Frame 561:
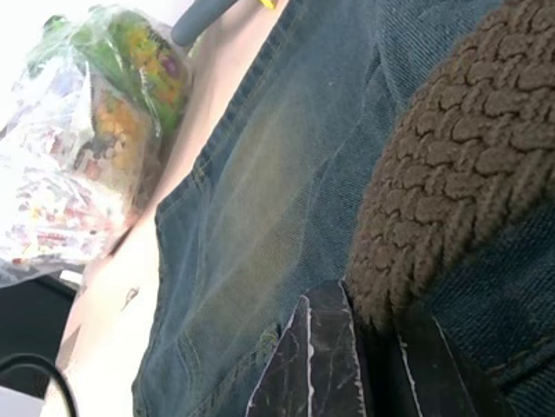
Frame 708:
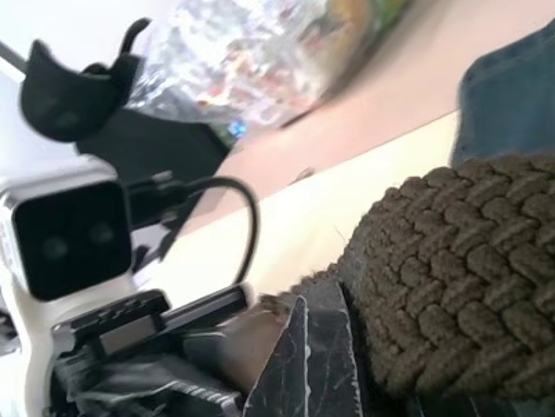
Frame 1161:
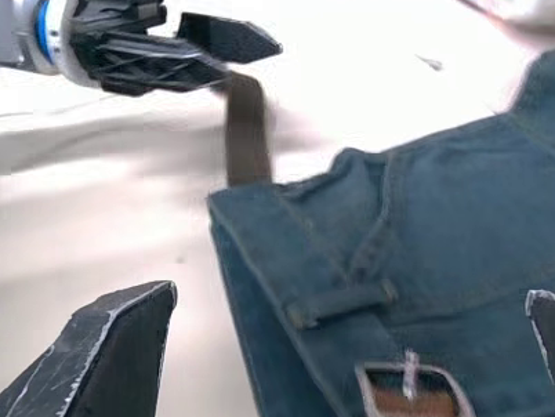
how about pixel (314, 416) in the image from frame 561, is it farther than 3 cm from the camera Yes.
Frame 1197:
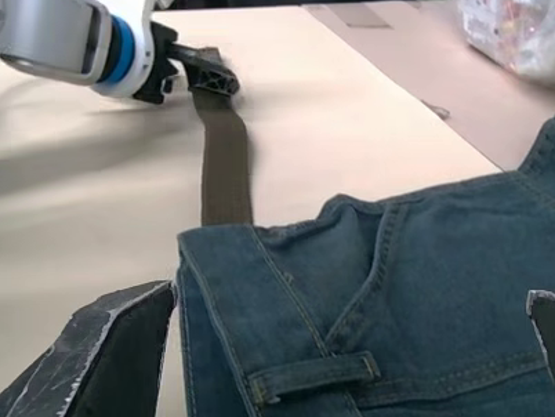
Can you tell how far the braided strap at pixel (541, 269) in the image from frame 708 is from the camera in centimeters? 5.9 cm.
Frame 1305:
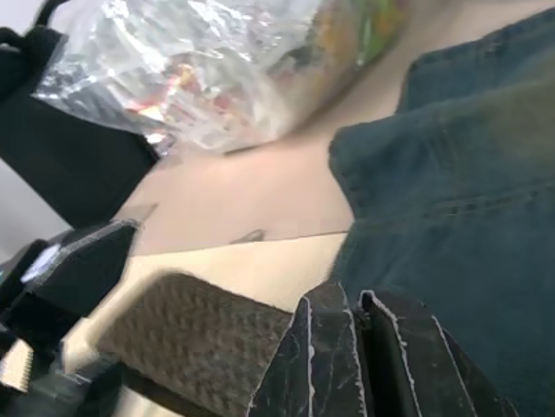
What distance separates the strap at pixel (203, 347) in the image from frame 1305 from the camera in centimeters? 17.8 cm.
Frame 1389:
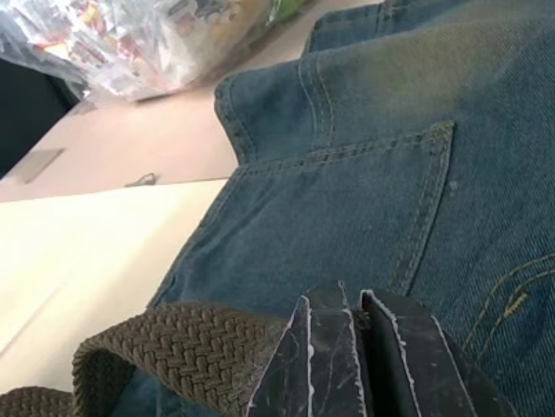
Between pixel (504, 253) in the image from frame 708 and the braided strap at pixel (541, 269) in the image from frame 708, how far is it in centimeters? 0.5 cm.
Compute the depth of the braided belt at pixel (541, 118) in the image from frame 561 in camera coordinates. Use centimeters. 6.3 cm.
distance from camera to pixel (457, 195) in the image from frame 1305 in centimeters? 28.8 cm.
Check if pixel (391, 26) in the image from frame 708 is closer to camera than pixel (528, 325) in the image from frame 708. No.
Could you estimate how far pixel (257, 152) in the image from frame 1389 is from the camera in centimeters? 34.4 cm.
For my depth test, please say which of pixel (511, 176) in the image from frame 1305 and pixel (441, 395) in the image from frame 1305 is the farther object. Pixel (511, 176) in the image from frame 1305.
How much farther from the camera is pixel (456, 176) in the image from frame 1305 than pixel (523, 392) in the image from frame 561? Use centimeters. 19.5 cm.
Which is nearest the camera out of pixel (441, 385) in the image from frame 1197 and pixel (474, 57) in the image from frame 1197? Pixel (441, 385) in the image from frame 1197.
